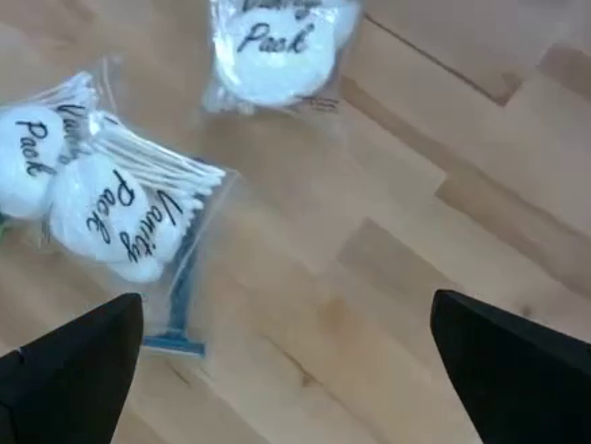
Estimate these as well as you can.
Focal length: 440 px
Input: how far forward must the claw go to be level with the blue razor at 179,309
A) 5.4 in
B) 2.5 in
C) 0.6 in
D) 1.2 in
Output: A
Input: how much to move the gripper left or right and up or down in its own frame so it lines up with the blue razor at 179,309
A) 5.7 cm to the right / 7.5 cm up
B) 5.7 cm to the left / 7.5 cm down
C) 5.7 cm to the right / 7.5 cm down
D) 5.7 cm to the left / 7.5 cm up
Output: B
